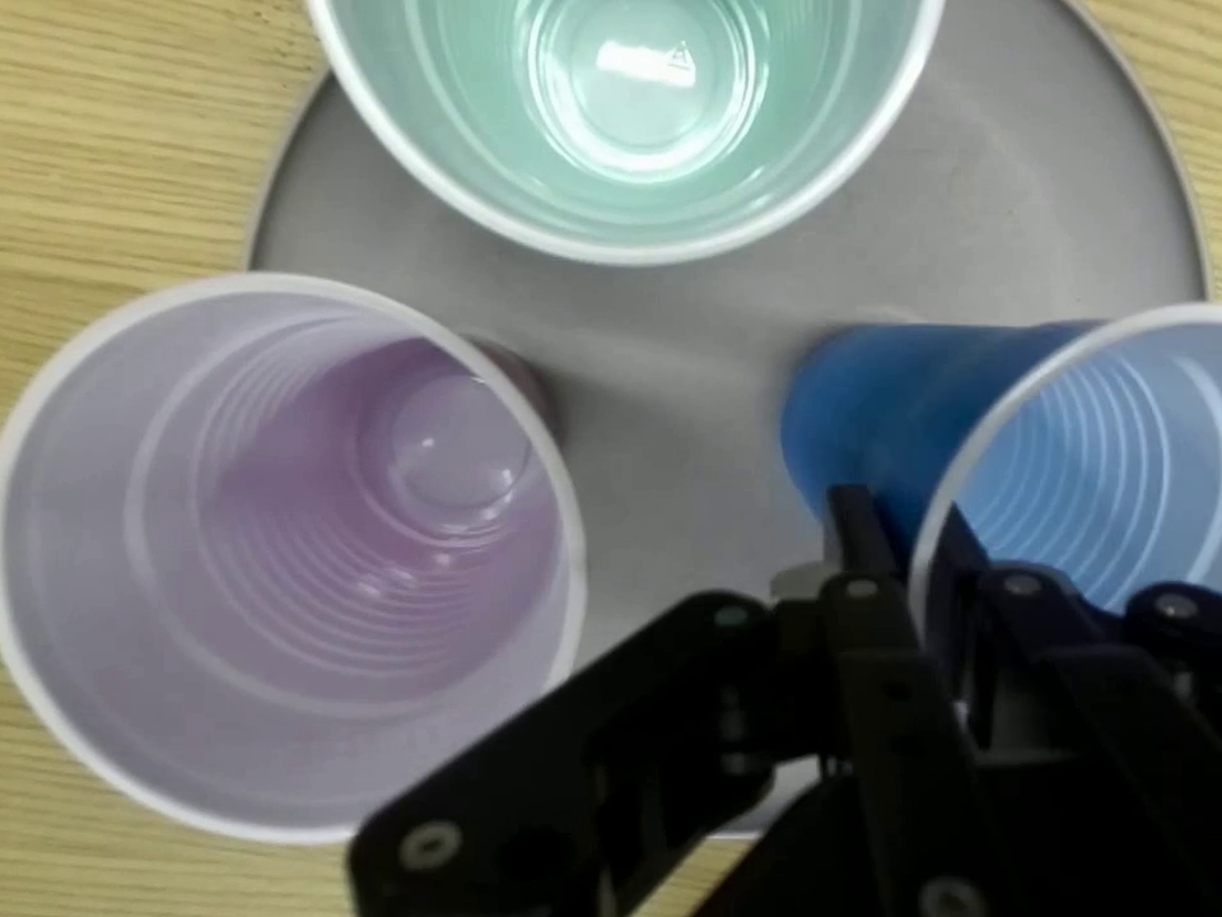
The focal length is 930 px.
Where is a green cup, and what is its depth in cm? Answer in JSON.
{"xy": [632, 129], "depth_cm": 25.0}
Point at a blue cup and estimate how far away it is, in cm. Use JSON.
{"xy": [1152, 447], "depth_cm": 19.9}
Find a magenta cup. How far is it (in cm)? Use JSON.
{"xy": [281, 536], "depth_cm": 22.0}
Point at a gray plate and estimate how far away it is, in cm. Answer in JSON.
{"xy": [1011, 220], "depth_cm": 26.7}
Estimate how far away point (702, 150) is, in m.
0.252
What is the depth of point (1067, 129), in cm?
26.3
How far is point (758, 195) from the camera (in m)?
0.158
